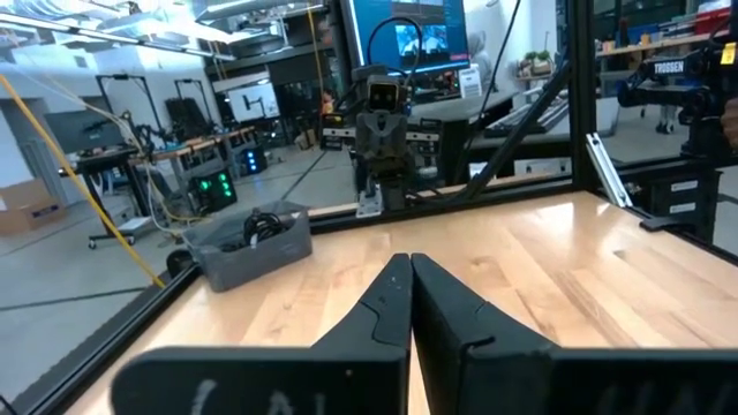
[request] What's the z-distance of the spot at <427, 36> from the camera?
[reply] Approximately 51.3 inches.
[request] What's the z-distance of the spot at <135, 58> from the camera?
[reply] Approximately 197.5 inches.
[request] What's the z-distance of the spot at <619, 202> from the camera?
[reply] Approximately 23.9 inches.
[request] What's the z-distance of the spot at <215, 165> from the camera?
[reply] Approximately 198.4 inches.
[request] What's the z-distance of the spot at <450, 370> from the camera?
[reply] Approximately 2.6 inches.
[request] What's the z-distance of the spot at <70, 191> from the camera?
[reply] Approximately 206.5 inches.
